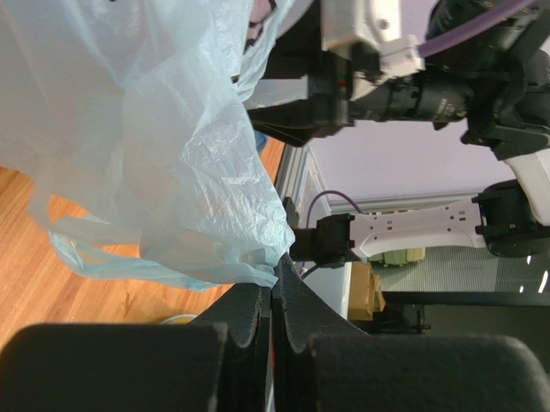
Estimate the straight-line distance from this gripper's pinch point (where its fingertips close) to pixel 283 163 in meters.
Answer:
0.63

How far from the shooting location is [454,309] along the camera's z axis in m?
4.01

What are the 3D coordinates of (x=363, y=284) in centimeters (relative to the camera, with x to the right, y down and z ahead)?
(81.0, 72.4, 340.7)

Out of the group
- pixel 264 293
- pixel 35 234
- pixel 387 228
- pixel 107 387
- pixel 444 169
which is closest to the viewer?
pixel 107 387

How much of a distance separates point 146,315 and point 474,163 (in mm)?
781

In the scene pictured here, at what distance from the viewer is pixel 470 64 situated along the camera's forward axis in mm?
260

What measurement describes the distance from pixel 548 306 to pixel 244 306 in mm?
4610

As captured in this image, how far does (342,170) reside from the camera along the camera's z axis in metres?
0.95

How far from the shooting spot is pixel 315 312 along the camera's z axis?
0.08 meters

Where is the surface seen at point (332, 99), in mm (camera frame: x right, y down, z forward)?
(40, -74, 260)

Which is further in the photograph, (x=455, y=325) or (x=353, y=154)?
(x=455, y=325)

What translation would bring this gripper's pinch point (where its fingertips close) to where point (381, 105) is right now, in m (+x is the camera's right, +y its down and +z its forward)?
(0.084, -0.099, 0.142)

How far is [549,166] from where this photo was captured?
0.35 m

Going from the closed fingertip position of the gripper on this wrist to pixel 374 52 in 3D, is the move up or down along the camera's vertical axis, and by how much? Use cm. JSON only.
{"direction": "up", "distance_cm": 10.8}

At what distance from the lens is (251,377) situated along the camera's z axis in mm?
48

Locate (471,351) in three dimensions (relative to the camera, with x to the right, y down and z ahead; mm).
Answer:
(17, 13, 32)

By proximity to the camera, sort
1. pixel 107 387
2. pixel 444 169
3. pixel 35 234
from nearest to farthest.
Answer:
1. pixel 107 387
2. pixel 35 234
3. pixel 444 169

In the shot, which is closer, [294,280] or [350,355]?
[350,355]

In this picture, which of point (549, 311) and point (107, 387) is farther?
point (549, 311)

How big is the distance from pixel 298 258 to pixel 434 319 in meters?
3.90

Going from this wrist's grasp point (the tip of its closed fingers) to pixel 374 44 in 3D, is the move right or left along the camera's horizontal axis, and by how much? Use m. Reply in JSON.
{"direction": "right", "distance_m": 0.057}

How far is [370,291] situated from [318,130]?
340.4 centimetres

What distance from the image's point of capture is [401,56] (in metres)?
0.22

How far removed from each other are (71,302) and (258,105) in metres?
0.22

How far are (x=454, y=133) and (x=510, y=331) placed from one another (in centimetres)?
388.0

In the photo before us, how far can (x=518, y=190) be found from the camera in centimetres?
49.2

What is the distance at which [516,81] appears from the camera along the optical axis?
27.0cm
